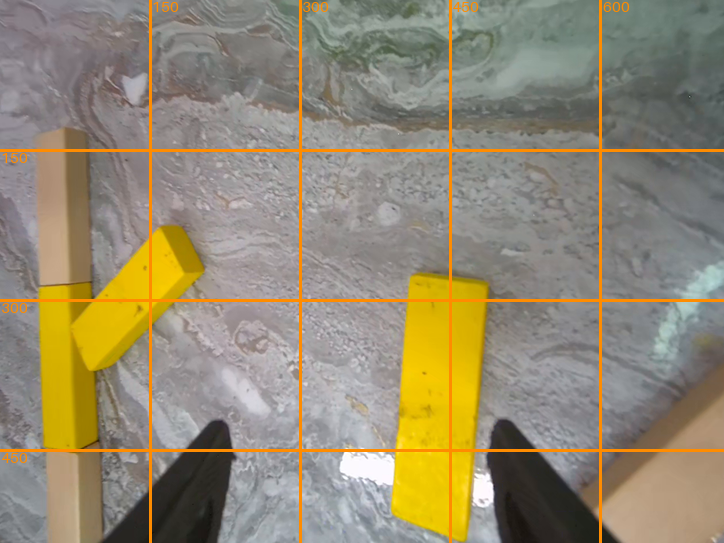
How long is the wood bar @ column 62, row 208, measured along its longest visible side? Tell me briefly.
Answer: Probably 8.9 centimeters.
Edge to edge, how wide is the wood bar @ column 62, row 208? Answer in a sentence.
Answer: I'd say 3.3 centimeters.
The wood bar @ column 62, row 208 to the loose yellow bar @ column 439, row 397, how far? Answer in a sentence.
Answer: My estimate is 23.8 centimeters.
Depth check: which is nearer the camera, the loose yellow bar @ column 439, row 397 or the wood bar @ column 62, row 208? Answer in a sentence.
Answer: The loose yellow bar is closer to the camera.
